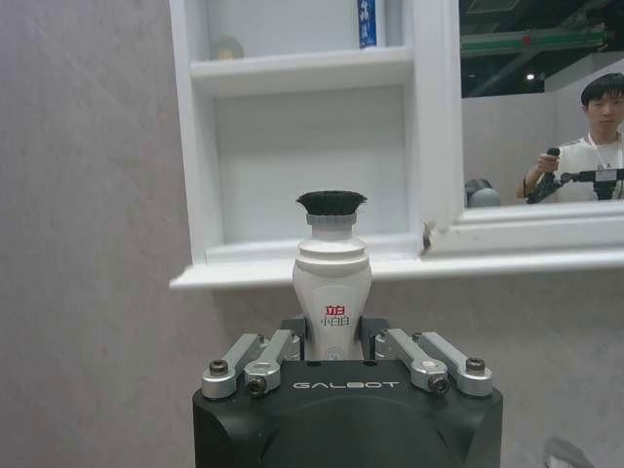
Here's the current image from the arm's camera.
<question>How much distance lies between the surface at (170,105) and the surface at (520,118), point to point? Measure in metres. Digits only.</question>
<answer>0.503</answer>
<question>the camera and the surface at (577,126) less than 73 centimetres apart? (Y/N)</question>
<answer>Y</answer>
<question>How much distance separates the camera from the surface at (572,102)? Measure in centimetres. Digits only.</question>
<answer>53.3</answer>
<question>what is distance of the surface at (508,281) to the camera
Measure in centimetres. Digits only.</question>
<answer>56.9</answer>
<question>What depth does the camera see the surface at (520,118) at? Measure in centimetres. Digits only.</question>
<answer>53.3</answer>
